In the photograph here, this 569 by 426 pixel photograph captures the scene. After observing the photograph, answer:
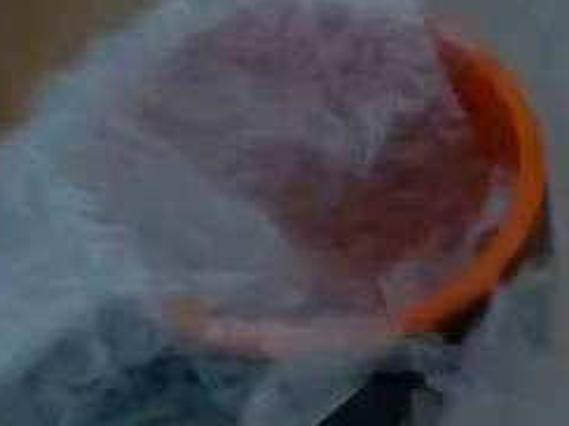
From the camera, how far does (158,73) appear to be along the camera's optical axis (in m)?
0.164

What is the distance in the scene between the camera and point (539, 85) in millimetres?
308

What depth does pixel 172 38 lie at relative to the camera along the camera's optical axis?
6.50 inches

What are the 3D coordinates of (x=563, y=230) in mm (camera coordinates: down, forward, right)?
(6, 260, 99)

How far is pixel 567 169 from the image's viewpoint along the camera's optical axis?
0.912ft

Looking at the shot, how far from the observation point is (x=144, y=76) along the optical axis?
0.164m

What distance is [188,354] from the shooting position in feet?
0.448

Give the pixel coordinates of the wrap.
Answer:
(506,396)

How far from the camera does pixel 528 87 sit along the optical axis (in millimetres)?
307

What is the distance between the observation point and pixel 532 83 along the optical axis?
309 mm

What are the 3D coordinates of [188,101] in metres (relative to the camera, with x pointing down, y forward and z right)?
(-0.023, 0.165, -0.019)
